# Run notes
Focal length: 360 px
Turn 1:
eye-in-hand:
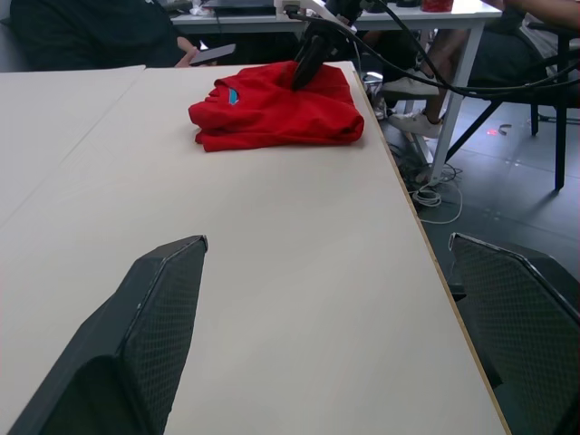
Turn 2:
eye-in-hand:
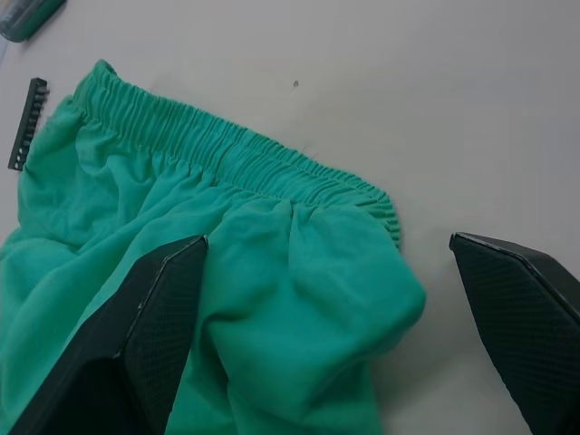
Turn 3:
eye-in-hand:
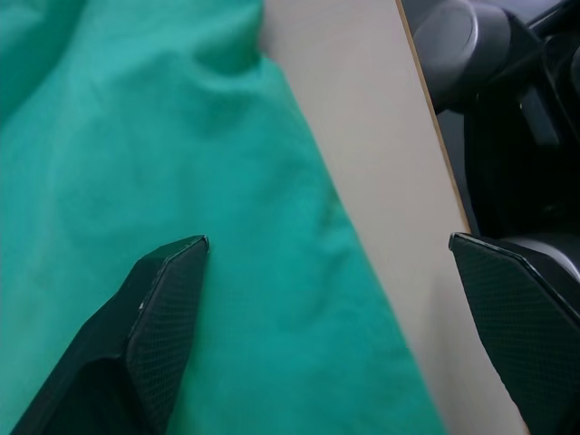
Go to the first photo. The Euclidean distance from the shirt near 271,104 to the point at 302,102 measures 4.0 cm.
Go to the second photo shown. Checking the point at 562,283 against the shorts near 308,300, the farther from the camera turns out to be the shorts near 308,300.
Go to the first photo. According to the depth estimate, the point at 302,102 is 45.9 cm from the camera.
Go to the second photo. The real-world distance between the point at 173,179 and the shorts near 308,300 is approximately 7.5 cm.
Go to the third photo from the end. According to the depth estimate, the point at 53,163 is 40.7 cm from the camera.
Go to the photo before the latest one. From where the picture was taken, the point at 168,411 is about 7.0 cm away.
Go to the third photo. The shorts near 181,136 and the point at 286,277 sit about 5.5 cm from each other.
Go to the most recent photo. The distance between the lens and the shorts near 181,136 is 11.3 cm.
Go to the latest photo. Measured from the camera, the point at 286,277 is 10.3 cm away.
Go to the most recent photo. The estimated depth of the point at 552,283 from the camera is 6.5 cm.
